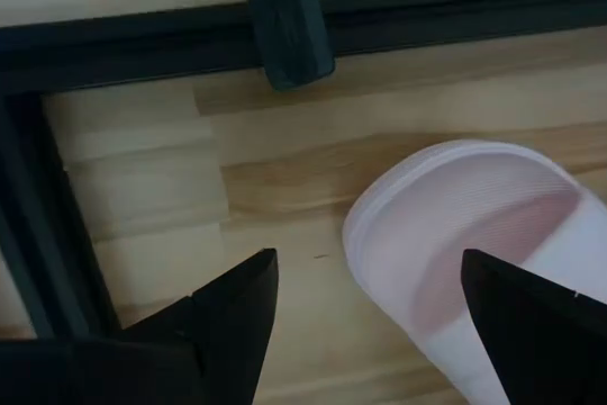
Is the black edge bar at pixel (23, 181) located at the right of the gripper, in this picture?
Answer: No.
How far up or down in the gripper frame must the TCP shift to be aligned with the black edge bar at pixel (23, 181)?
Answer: 1.8 cm up.
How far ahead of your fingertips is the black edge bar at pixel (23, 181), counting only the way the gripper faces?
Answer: About 3.2 cm.
